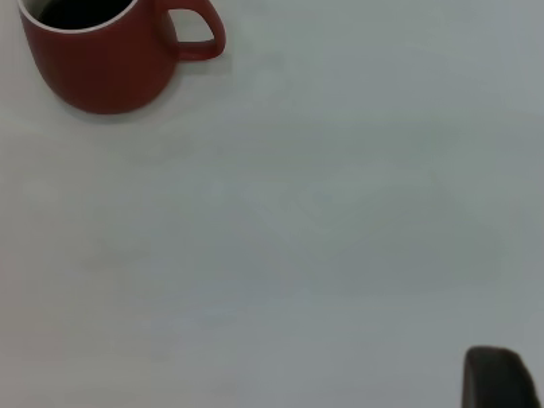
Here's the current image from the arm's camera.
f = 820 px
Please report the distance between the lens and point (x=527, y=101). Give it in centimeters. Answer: 57.3
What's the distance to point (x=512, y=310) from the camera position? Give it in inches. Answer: 19.7
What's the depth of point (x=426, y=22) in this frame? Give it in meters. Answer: 0.610
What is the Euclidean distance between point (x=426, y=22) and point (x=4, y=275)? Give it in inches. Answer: 13.6
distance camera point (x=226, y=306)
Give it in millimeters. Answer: 509
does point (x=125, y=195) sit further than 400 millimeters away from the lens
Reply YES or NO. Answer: YES
